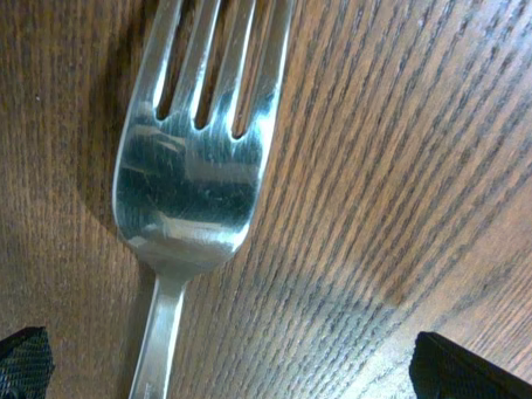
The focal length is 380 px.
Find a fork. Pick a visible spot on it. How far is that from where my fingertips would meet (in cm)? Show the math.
Where the fingertips would meet: at (227, 348), depth ~ 9.5 cm
Fork: at (191, 167), depth ~ 8.3 cm
Ahead = object depth - fingertip depth = 8.3 - 9.5 = -1.2 cm
Right of the fingertips ~ -0.8 cm
Down from the fingertips ~ -4.4 cm
Total distance = sqrt(ahead**2 + right**2 + down**2) = sqrt((-1.2)**2 + (-0.8)**2 + (-4.4)**2) = 4.6 cm
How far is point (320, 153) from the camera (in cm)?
8.2
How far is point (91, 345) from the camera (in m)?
0.116
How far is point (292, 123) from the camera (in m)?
0.079
